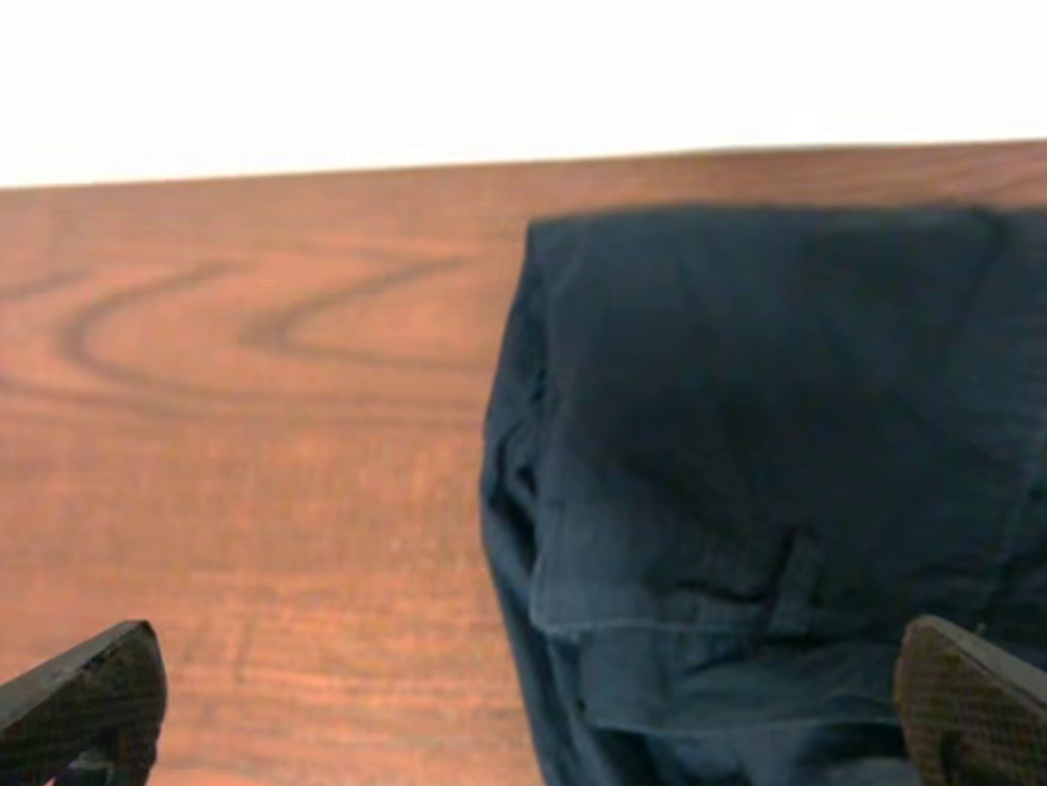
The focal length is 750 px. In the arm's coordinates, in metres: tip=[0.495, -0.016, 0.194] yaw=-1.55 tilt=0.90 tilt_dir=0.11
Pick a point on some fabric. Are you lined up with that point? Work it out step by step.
Fabric: pixel (860, 420)
Spot straight below the gripper: (586, 746)
Offset right in the image ≈ 0.104 m
Offset up in the image ≈ 0.107 m
Image right, in the arm's axes = (cos(yaw), sin(yaw)) = (cos(-1.55), sin(-1.55)) = (0.021, -1.000)
Image up, in the arm's axes = (-sin(yaw), cos(yaw)) = (1.000, 0.021)
Move = offset right × image right + offset up × image up = 0.104 × (0.021, -1.000) + 0.107 × (1.000, 0.021) = (0.109, -0.102) m
Goal = tip + move = (0.495, -0.016) + (0.109, -0.102) = (0.604, -0.118) m
Length of the move = √(0.109² + (-0.102)²) = 0.149 m
Lined up (within 0.02 m)? 0.149 ≥ 0.02, so no
